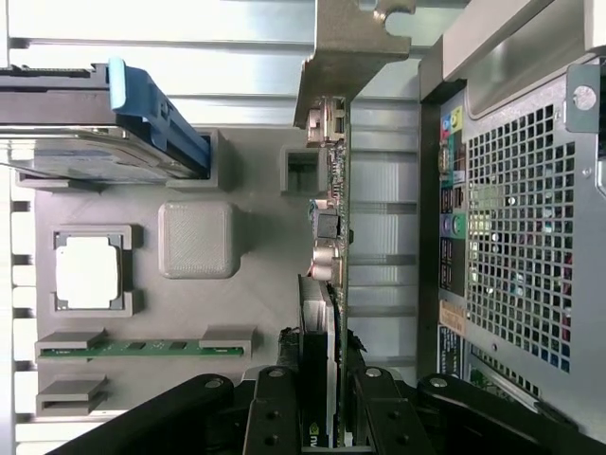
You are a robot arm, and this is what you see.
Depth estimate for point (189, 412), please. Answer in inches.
It's about 3.5 inches away.

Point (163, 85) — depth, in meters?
Estimated at 0.278 meters.

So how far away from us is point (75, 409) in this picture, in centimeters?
Close to 24.9 centimeters.

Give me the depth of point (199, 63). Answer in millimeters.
Estimated at 278 millimeters.

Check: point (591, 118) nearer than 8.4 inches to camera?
Yep

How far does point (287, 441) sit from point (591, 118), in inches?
~5.8 inches

